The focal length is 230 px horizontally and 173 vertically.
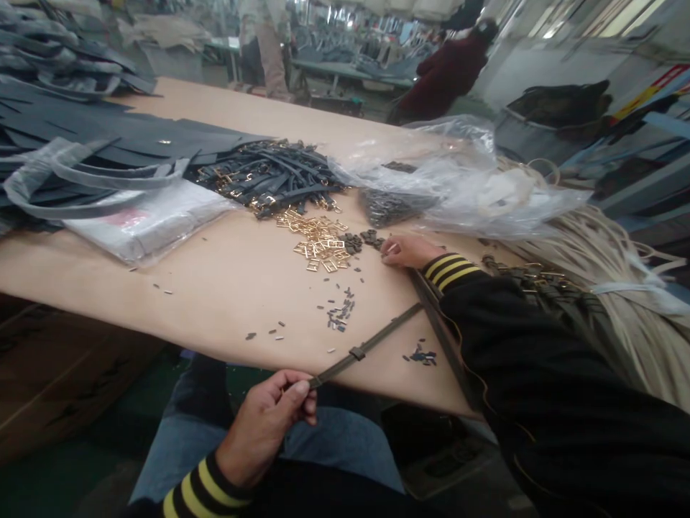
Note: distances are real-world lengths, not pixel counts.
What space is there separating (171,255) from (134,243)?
0.174 feet

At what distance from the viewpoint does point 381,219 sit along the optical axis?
482mm

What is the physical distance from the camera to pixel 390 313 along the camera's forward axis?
34.7 cm

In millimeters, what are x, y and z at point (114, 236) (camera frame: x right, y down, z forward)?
(-322, -42, 280)

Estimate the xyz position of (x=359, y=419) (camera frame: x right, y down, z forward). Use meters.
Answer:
(0.017, 0.283, 0.302)

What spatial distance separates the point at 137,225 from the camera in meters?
0.295

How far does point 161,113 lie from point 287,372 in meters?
1.116

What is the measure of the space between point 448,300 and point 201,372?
601mm

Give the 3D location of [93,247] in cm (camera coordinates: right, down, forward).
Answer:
(-37.7, -2.3, 29.6)

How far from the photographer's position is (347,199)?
1.772 ft

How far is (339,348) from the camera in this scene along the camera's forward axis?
0.290 metres

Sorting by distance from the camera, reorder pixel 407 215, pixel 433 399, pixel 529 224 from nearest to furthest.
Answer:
pixel 433 399, pixel 529 224, pixel 407 215

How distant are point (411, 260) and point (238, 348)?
0.919 ft

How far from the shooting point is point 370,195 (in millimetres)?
482

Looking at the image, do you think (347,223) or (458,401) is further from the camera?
(347,223)

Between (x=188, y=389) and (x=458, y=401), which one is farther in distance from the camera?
(x=188, y=389)

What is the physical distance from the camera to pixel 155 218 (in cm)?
31.1

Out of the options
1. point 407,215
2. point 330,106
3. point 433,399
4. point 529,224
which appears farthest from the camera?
point 330,106

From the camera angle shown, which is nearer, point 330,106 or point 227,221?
point 227,221

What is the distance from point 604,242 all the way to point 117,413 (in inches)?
53.67

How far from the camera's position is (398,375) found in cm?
28.7

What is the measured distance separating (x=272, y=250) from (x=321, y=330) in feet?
0.625

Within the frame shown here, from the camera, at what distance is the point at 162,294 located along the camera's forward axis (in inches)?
10.96
